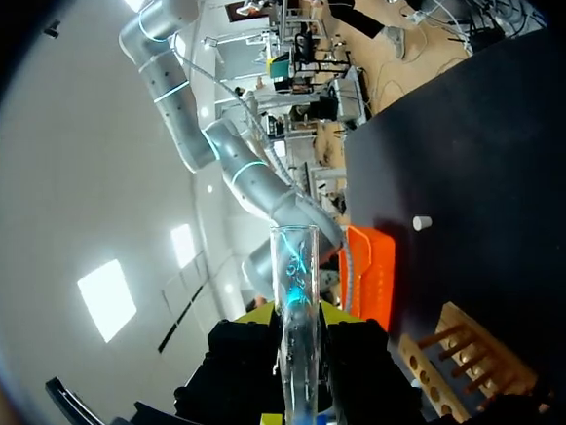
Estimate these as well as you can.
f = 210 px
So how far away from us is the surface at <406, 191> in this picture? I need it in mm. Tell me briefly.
The surface at <406, 191> appears at a camera distance of 326mm.
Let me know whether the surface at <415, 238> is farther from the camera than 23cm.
Yes
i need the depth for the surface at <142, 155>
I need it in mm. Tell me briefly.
Seen from the camera, the surface at <142, 155> lies at a depth of 2093mm.
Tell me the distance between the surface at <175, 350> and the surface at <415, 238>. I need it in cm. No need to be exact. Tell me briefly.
Going straight from the surface at <175, 350> to the surface at <415, 238> covers 291cm.
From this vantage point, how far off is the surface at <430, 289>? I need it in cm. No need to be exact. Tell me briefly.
The distance from the camera to the surface at <430, 289> is 26cm.
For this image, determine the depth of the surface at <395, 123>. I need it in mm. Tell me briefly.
The estimated depth of the surface at <395, 123> from the camera is 323mm.
